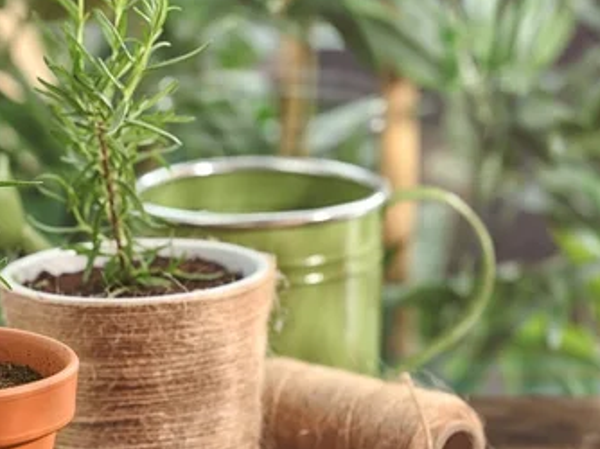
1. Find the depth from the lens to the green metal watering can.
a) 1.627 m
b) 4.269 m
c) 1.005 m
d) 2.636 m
c
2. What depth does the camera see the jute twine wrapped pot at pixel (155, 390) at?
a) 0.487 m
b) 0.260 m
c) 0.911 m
c
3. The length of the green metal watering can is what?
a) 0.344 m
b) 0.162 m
b
